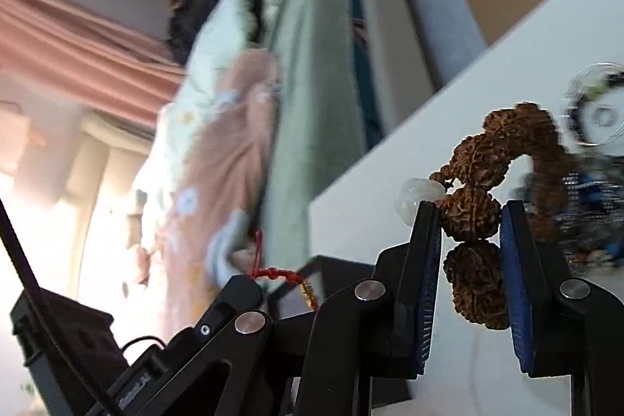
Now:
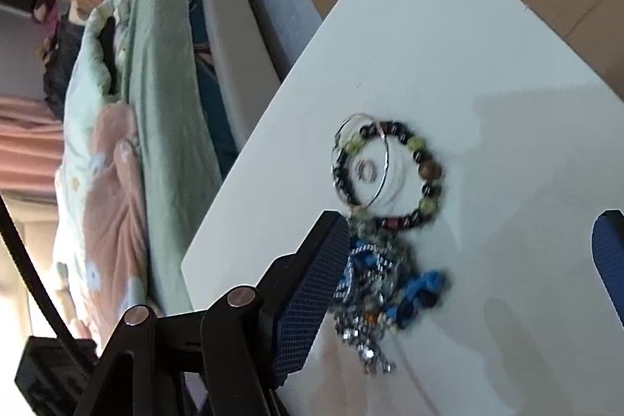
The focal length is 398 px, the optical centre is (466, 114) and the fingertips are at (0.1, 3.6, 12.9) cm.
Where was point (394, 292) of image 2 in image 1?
[620, 226]
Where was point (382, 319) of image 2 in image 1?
[594, 257]
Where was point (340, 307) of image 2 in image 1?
[555, 240]
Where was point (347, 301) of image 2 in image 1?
[566, 234]
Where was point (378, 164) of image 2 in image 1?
[618, 110]
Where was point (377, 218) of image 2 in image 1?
[611, 156]
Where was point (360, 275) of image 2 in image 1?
[583, 210]
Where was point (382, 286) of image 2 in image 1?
[607, 221]
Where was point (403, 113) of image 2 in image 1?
out of view
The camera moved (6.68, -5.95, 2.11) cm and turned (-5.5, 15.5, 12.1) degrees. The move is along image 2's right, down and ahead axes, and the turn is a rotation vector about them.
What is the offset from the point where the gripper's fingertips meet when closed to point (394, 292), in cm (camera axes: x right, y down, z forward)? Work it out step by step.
Same point in image 1: (620, 226)
Lens distortion: large, but it mostly cancels out here
Without the rotation = (620, 226) rotated by (5.5, -15.5, -12.1) degrees = (519, 159)
Shift in y = 159 - 292 = -133 px
Pixels from centre = 159 - 114 = 45 px
Depth = (focal length * move down - pixels from centre * move ahead) / shift = (398 * (-5.95) - 45 * 2.11) / (-133) = (-2368.1 - 94.95) / (-133) = -2463.05 / (-133) = 18.5 cm
Right of the camera ≈ -3.7 cm
Down from the camera ≈ 9.0 cm
From the fingertips = (right, down, depth) - fingertips = (-3.7, 9.0, 18.5) - (0.1, 3.6, 12.9) = (-3.8, 5.4, 5.6) cm
Is that point where the fingertips would close? no
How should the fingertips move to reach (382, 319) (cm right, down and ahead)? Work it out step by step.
Same point in image 1: (594, 257)
Lens distortion: too large to triangulate
Depth ≈ 17.7 cm
Right of the camera ≈ -4.2 cm
Down from the camera ≈ 10.3 cm
From the fingertips = (right, down, depth) - fingertips = (-4.2, 10.3, 17.7) - (0.1, 3.6, 12.9) = (-4.3, 6.7, 4.8) cm
Is that point where the fingertips would close? no
